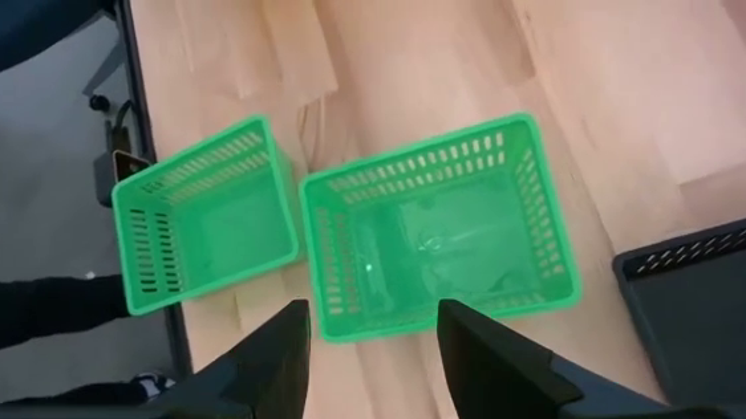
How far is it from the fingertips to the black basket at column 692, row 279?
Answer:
Something like 244 millimetres.
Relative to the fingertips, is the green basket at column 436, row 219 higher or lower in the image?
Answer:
The green basket at column 436, row 219 is higher in the image.
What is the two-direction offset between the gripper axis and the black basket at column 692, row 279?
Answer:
The in-plane displacement from the gripper axis to the black basket at column 692, row 279 amounts to 199 millimetres to the right and 53 millimetres down.
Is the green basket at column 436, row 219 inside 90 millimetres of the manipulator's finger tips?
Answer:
No.
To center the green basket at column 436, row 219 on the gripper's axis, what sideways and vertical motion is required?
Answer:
It's 60 millimetres to the right and 39 millimetres down.
